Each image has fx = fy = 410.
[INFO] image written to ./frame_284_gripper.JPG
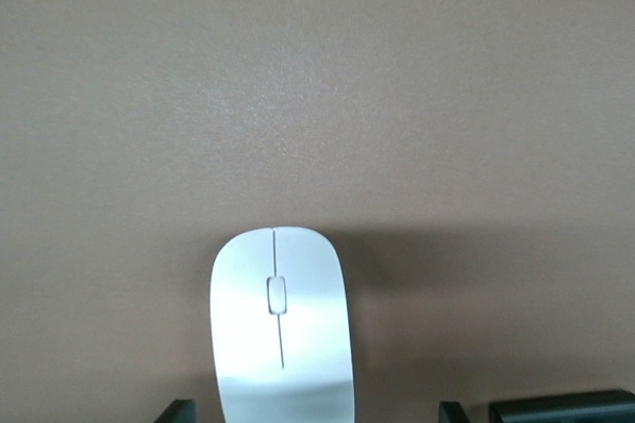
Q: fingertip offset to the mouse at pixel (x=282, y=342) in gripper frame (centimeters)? 1.6cm left, 2.4cm up, 1.3cm forward
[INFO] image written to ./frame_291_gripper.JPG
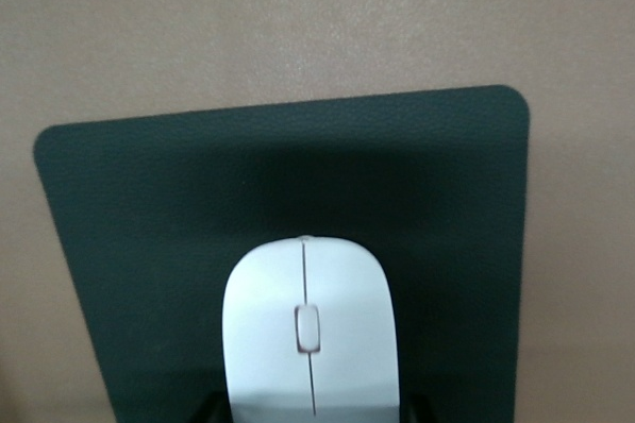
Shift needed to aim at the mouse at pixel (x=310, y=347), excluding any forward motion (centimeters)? 0.1cm left, 3.4cm up
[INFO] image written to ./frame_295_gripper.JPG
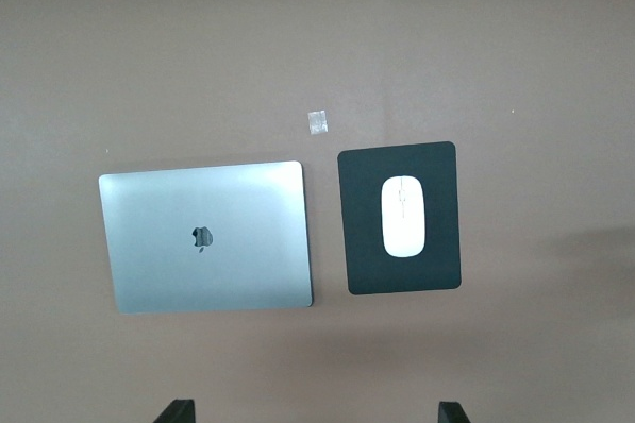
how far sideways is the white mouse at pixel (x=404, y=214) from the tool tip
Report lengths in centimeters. 9.5cm right
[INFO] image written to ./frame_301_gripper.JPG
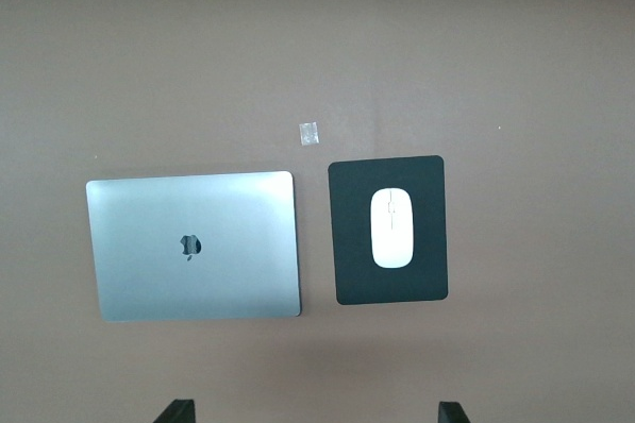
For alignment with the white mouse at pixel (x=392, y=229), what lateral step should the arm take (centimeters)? 8.0cm right
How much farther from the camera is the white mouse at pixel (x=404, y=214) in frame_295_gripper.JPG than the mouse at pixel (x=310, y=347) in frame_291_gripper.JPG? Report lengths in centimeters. 44.4cm
